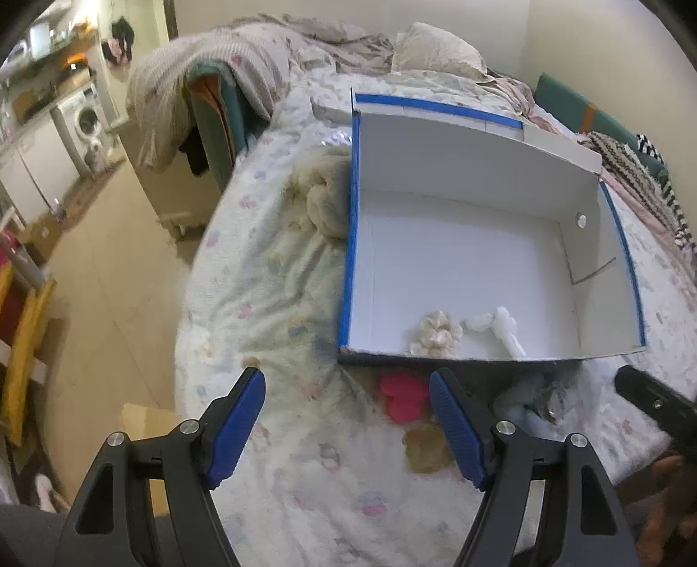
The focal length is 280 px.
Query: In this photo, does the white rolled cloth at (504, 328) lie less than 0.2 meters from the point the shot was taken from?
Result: Nope
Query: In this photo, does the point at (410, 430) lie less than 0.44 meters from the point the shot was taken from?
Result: Yep
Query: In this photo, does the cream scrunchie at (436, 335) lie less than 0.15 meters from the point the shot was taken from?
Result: Nope
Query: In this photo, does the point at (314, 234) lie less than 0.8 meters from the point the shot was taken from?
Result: Yep
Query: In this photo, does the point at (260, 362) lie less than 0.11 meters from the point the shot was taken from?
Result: Nope
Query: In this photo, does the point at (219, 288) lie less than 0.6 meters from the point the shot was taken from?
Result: Yep
